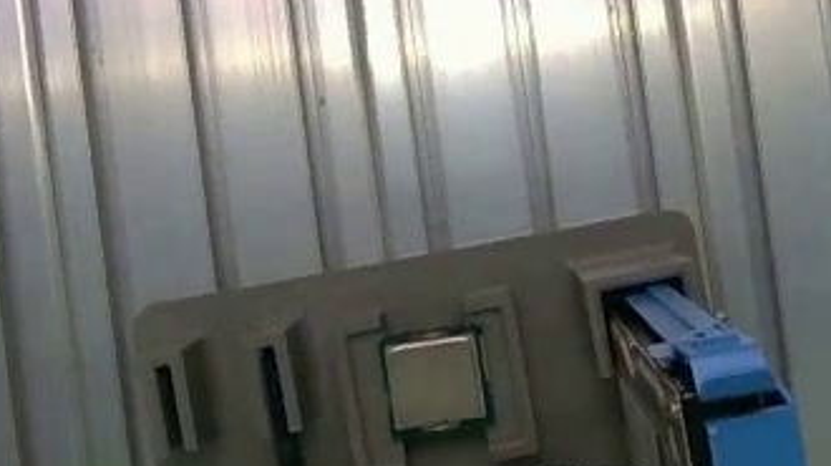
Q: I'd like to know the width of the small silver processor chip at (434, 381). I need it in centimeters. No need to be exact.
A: ~3cm.
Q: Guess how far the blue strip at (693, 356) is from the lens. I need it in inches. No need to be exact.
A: ~9in.
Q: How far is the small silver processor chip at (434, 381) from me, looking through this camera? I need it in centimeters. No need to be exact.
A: ~35cm.
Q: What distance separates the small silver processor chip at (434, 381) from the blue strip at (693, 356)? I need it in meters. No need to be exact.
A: ~0.15m.
